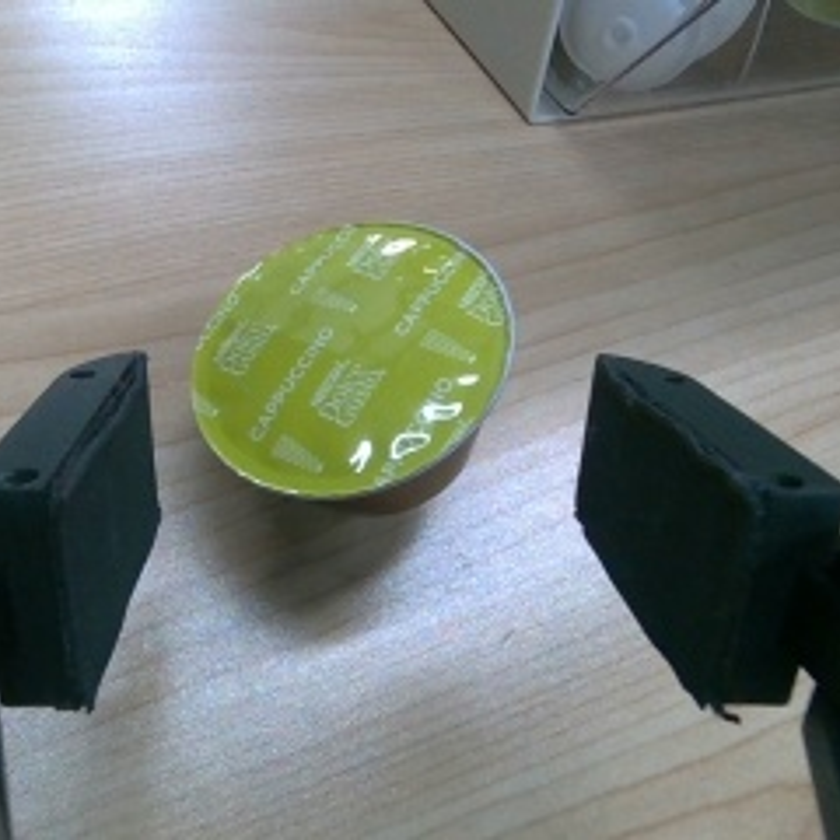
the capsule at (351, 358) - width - 2 inches.
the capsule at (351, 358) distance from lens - 5 inches.
